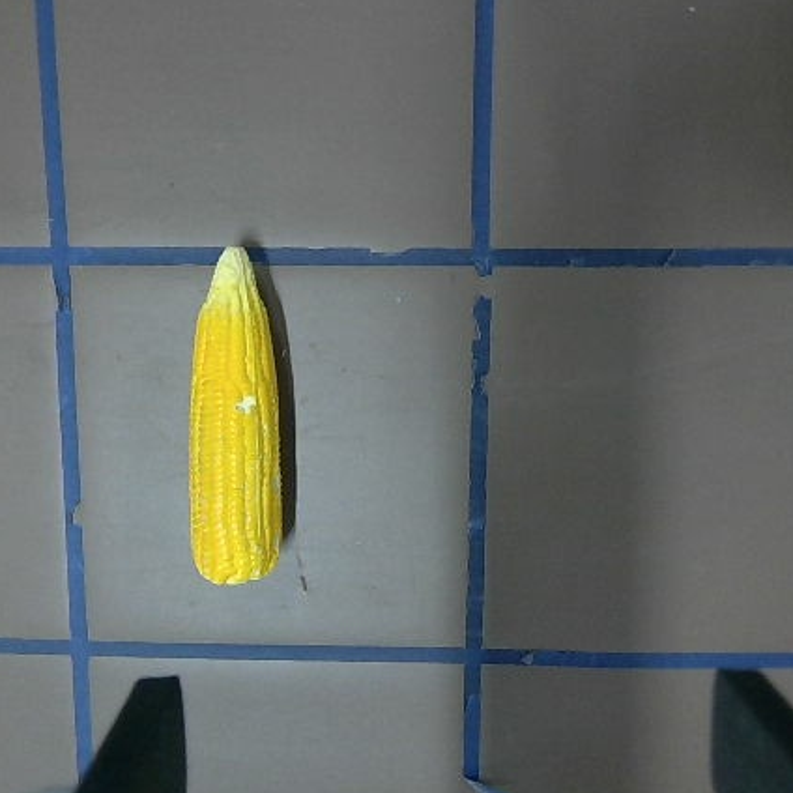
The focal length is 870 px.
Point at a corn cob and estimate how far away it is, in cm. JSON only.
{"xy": [232, 388], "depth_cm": 46.7}
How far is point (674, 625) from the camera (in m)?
0.52
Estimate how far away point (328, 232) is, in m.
0.48
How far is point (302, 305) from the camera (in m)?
0.49
